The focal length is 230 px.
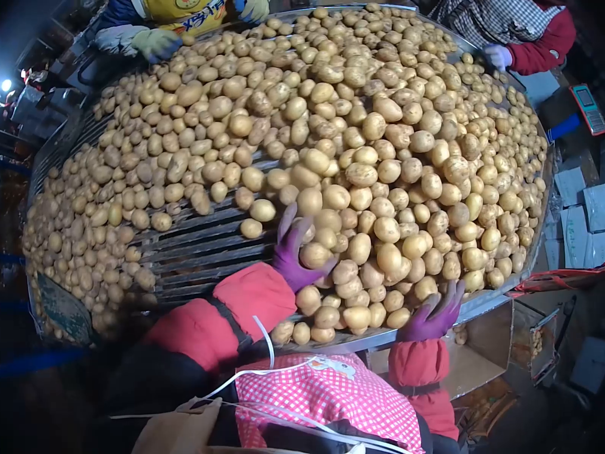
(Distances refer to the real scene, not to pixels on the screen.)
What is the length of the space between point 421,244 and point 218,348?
36.6 centimetres

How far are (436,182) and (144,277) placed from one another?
63.5 centimetres

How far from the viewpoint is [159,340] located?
0.25 m

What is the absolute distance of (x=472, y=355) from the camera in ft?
1.63

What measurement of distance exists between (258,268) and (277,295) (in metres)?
0.06

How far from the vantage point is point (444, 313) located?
0.34 meters

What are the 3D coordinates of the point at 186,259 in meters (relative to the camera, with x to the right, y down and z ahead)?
(-0.278, 0.076, 0.506)

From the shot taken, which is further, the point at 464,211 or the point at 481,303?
the point at 481,303

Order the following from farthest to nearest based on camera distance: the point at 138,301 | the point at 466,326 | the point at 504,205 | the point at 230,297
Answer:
1. the point at 466,326
2. the point at 138,301
3. the point at 504,205
4. the point at 230,297

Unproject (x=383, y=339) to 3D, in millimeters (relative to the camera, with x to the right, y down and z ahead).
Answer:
(158, 220, 399)

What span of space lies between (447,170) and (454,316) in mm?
271

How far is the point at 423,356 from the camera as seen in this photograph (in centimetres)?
31.5

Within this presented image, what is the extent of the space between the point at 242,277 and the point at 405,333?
313 mm

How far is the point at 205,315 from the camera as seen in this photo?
0.995 feet

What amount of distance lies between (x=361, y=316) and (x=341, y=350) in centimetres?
9.7

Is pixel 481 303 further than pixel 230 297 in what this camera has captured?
Yes

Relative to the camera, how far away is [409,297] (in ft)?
1.38

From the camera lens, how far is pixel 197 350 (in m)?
0.26

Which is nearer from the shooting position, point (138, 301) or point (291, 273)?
point (291, 273)

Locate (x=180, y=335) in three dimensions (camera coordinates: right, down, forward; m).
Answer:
(-0.166, 0.148, 0.263)

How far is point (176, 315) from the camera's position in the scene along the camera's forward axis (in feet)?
0.94

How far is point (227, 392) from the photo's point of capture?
18.7cm

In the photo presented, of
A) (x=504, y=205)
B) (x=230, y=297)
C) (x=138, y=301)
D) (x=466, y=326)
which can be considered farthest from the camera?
(x=466, y=326)
